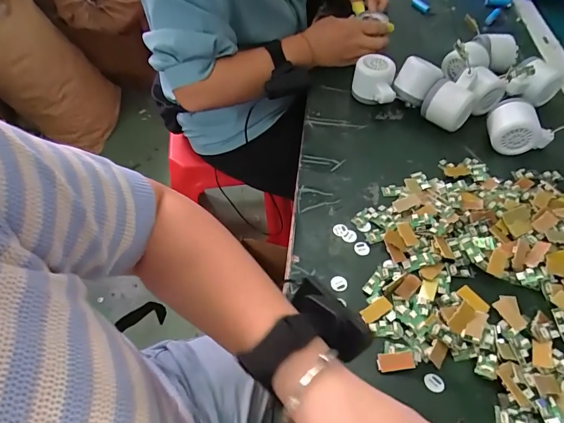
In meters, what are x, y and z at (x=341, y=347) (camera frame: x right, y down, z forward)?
(0.044, 0.101, 0.287)

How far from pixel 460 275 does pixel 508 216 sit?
0.097 meters

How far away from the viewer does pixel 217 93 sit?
604 mm

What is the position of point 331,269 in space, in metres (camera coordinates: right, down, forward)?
(0.053, 0.062, 0.411)

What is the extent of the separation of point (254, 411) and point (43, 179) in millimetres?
351

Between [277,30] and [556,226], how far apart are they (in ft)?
1.986

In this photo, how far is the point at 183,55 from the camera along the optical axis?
58.1 centimetres

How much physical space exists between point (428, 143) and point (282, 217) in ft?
1.553

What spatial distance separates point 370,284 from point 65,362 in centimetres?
27.9

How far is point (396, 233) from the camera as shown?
1.424 feet

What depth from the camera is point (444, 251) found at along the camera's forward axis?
0.415 meters

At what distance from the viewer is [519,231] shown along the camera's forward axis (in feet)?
1.410

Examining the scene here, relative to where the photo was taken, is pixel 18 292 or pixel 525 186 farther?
pixel 525 186

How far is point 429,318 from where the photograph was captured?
0.370 metres

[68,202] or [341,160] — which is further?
[341,160]

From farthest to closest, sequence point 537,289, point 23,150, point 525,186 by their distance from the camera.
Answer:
point 525,186
point 537,289
point 23,150

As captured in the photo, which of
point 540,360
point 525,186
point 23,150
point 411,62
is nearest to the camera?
point 23,150

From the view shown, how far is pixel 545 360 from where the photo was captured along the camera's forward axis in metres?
0.349

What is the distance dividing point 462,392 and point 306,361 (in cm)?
17.4

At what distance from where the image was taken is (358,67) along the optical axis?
612 mm

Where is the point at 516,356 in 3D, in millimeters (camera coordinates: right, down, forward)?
(215, 132, 349)

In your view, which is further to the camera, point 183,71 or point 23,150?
point 183,71

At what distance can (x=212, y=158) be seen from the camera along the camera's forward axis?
2.872ft
